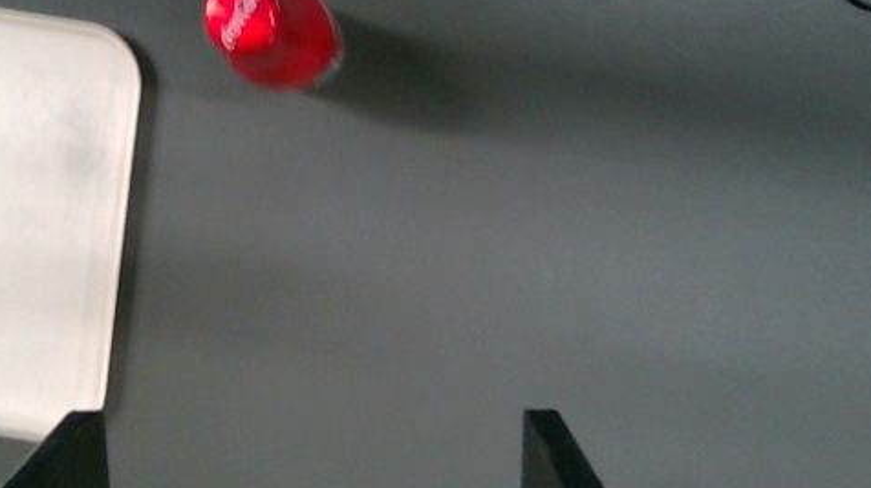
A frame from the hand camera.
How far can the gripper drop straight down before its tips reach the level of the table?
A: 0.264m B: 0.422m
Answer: A
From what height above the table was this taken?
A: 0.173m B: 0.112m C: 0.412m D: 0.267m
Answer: C
